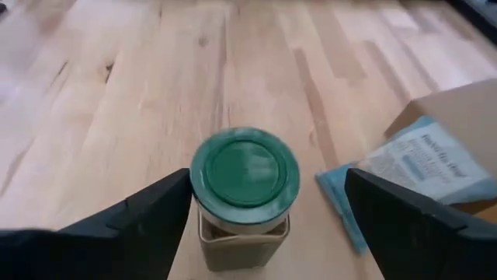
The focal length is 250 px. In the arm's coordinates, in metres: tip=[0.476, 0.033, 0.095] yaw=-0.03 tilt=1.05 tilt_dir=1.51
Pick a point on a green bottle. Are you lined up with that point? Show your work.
Green bottle: pixel (245, 195)
Where the gripper would land if lowered vertically: (272, 183)
Gap right in the picture ≈ -0.012 m
Gap up in the picture ≈ -0.010 m
Picture right, in the arm's axes = (cos(yaw), sin(yaw)) = (cos(-0.03), sin(-0.03)) = (1.000, -0.030)
Picture up, in the arm's axes = (-sin(yaw), cos(yaw)) = (0.030, 1.000)
Move = gap right × picture right + gap up × picture up = -0.012 × (1.000, -0.030) + (-0.010) × (0.030, 1.000) = (-0.012, -0.010) m
New position = tip + move = (0.476, 0.033) + (-0.012, -0.010) = (0.464, 0.023) m
Distance to move = √((-0.012)² + (-0.010)²) = 0.016 m
Lined up (within 0.02 m)? 0.016 < 0.02, so yes
